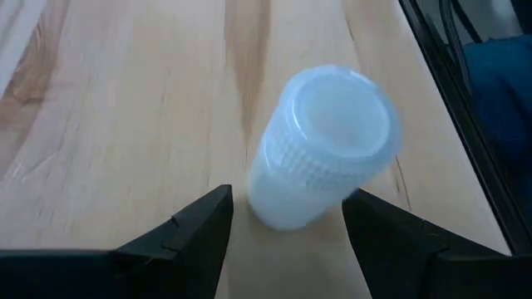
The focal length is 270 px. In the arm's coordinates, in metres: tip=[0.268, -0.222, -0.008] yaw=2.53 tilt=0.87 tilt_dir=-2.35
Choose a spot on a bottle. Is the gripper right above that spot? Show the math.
Bottle: at (320, 145)
Where the gripper would land: (292, 198)
Offset right in the picture ~ -0.008 m, after correcting for the viewing angle (in raw pixels, the point is right of the landing spot)
Offset up in the picture ~ -0.006 m, after correcting for the viewing angle (in raw pixels, the point is above the landing spot)
Picture right, in the arm's axes = (cos(yaw), sin(yaw)) = (cos(2.53), sin(2.53)) = (-0.819, 0.574)
Picture up, in the arm's axes = (-sin(yaw), cos(yaw)) = (-0.574, -0.819)
Move = offset right * picture right + offset up * picture up = -0.008 * (-0.819, 0.574) + (-0.006) * (-0.574, -0.819) = (0.010, 0.000) m
Goal = tip + move = (0.268, -0.222) + (0.010, 0.000) = (0.278, -0.222) m
Length of the move = sqrt(0.010**2 + 0.000**2) = 0.010 m
Lined up (within 0.02 m)? 0.010 < 0.02, so yes
